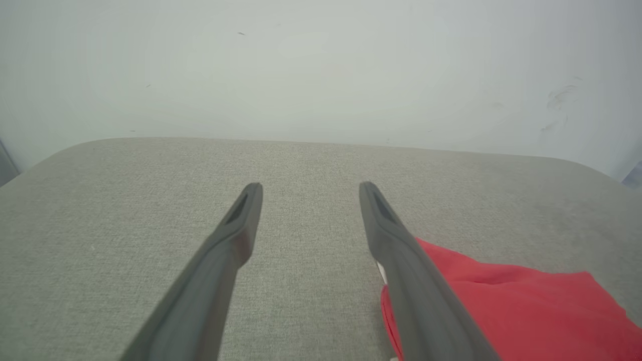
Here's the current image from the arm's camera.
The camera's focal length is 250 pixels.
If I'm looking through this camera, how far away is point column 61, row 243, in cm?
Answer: Around 22.1 cm
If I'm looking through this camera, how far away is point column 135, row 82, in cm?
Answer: Around 53.2 cm
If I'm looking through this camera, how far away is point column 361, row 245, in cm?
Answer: Around 24.8 cm
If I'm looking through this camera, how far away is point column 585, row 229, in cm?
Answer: Around 30.3 cm
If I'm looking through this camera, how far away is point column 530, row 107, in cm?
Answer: Around 64.5 cm
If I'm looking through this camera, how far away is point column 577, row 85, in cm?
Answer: Around 62.2 cm
